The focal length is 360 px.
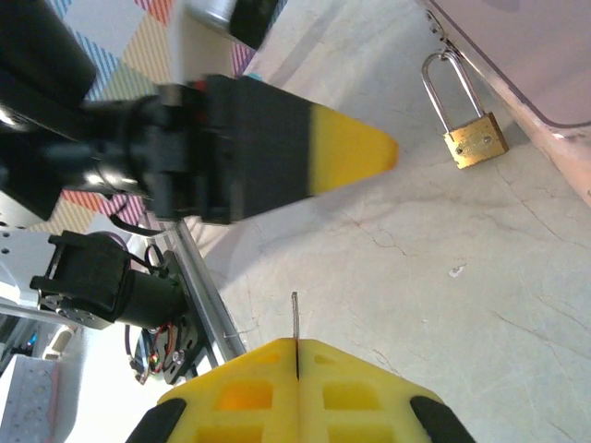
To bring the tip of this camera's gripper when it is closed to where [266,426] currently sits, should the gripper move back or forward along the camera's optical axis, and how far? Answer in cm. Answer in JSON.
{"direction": "back", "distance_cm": 3.5}

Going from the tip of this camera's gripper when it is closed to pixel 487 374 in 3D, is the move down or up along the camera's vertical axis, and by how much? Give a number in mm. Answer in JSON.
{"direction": "down", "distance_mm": 42}

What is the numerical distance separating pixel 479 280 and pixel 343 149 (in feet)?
0.40

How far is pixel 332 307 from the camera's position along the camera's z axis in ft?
0.90

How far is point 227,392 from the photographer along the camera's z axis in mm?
71

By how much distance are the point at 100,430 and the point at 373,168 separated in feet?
1.72

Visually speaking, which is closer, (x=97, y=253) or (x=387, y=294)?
(x=387, y=294)

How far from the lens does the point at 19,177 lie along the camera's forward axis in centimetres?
19.3

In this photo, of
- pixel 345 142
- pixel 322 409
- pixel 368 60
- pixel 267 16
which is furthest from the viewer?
pixel 368 60

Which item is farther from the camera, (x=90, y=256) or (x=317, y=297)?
(x=90, y=256)

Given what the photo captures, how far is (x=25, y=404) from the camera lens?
603 millimetres

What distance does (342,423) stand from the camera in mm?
59

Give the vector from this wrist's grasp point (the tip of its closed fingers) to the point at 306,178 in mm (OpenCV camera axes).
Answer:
(4, -53, 52)

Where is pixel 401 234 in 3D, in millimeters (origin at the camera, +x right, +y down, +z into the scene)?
(77, 8, 254)

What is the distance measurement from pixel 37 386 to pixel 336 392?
2.541ft

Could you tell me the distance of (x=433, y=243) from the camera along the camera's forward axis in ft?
0.77

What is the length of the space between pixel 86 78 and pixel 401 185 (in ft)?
0.69

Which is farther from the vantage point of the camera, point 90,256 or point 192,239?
point 192,239

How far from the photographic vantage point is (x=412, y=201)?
0.26 metres

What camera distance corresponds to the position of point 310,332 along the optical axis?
10.98 inches

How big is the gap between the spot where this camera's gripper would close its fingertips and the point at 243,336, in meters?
0.26

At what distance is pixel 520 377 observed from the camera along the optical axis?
172 millimetres

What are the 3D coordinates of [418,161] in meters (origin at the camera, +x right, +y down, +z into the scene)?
(0.094, -0.046, 0.268)

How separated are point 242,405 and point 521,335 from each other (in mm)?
164

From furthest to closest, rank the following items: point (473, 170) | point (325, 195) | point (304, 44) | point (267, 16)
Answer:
1. point (304, 44)
2. point (325, 195)
3. point (473, 170)
4. point (267, 16)

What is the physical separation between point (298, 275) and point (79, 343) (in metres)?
0.57

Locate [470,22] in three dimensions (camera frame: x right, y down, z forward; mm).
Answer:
(83, -93, 167)
